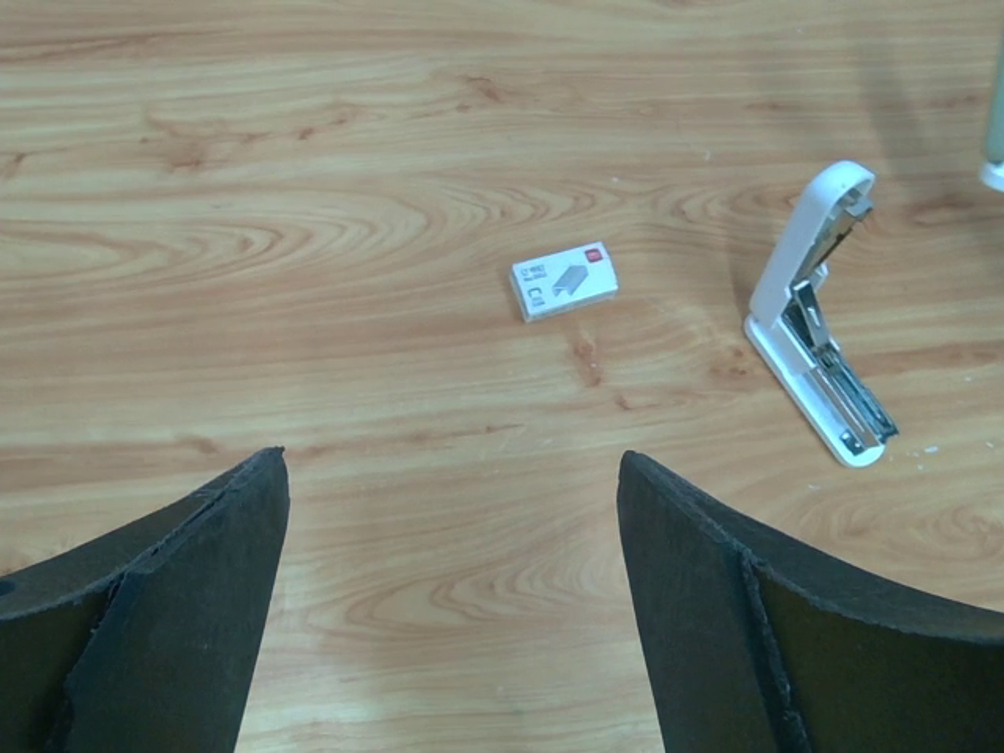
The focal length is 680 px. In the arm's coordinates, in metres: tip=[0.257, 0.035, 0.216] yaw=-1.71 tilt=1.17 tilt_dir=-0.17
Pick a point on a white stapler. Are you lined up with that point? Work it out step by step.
White stapler: pixel (789, 336)
Spot straight below the gripper: (424, 527)
Gap right in the picture ~ 0.196 m
Gap up in the picture ~ 0.102 m
Picture right, in the arm's axes = (cos(yaw), sin(yaw)) = (cos(-1.71), sin(-1.71)) = (-0.139, -0.990)
Picture up, in the arm's axes = (-sin(yaw), cos(yaw)) = (0.990, -0.139)
Move = gap right * picture right + gap up * picture up = 0.196 * (-0.139, -0.990) + 0.102 * (0.990, -0.139) = (0.074, -0.208) m
New position = tip + move = (0.257, 0.035) + (0.074, -0.208) = (0.331, -0.173) m
Distance to move = sqrt(0.074**2 + (-0.208)**2) = 0.221 m
Lined up (within 0.02 m)? 0.221 >= 0.02, so no
